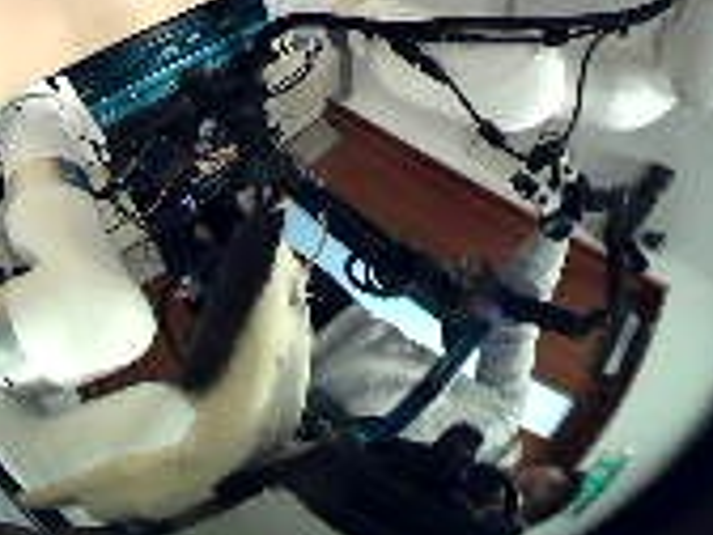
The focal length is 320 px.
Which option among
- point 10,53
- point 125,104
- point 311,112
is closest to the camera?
point 10,53

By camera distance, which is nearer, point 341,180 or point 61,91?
point 61,91

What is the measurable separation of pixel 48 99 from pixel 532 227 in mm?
1761

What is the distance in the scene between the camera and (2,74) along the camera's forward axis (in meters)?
0.168

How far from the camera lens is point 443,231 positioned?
5.270 ft

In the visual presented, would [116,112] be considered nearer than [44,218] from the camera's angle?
No

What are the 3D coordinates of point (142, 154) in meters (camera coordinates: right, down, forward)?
(-0.343, -0.144, 0.444)

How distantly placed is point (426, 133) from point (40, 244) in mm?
1745

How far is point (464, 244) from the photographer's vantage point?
1.583 metres

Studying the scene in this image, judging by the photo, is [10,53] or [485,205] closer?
[10,53]

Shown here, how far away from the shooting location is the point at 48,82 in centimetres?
23.5

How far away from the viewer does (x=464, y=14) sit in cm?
97.5

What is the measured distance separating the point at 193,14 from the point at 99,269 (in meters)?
0.355

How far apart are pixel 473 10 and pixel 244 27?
1013 mm

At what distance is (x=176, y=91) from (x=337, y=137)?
1.526 metres

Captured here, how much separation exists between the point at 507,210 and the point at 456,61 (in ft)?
4.762

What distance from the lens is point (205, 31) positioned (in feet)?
1.108

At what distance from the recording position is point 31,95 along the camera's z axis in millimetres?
230

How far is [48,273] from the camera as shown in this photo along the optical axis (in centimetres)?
19.3

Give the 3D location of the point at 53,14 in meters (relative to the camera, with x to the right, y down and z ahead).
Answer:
(-0.300, -0.194, 0.157)

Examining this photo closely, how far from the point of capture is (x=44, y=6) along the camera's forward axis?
5.66 inches

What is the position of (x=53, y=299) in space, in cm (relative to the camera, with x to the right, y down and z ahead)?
(-19.1, 5.6, 18.5)

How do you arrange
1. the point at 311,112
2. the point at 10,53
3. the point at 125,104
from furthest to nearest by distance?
the point at 311,112, the point at 125,104, the point at 10,53
